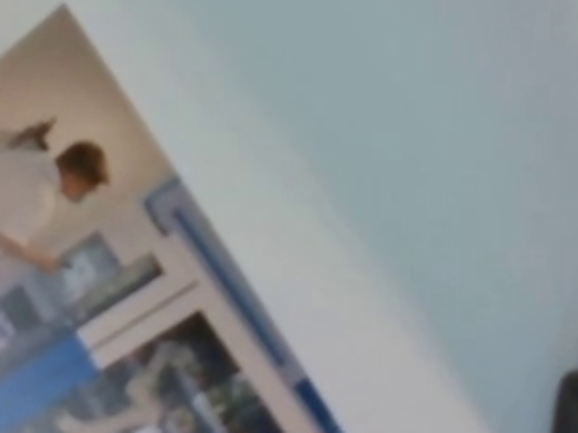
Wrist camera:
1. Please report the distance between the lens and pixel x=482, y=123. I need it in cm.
approx. 11.6 centimetres
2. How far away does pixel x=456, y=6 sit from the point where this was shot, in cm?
approx. 11.4 centimetres
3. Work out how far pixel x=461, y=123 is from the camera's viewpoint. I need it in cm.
approx. 11.6 centimetres
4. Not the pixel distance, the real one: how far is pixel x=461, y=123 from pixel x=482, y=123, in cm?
approx. 0.2 centimetres
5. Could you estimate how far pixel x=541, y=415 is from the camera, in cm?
approx. 12.3 centimetres
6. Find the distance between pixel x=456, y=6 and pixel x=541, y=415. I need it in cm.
approx. 4.4 centimetres
